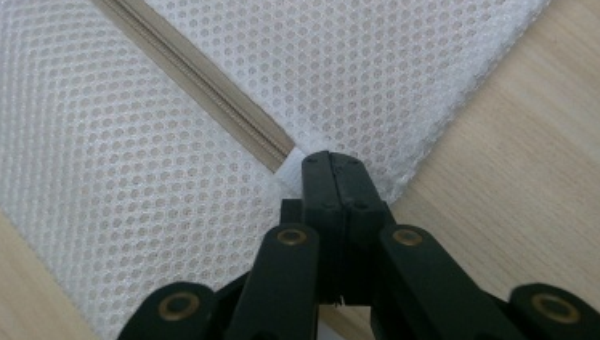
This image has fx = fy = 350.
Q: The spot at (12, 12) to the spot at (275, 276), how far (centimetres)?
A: The spot at (12, 12) and the spot at (275, 276) sit about 14.7 centimetres from each other.
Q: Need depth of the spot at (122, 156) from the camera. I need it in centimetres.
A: The spot at (122, 156) sits 11.6 centimetres from the camera.
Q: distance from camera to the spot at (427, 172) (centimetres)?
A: In camera coordinates, the spot at (427, 172) has a depth of 10.7 centimetres.
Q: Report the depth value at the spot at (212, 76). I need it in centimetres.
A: Relative to the camera, the spot at (212, 76) sits at a depth of 11.7 centimetres.
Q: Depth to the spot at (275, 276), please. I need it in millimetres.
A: The spot at (275, 276) sits 56 millimetres from the camera.
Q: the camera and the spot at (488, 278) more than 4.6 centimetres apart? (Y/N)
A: Y
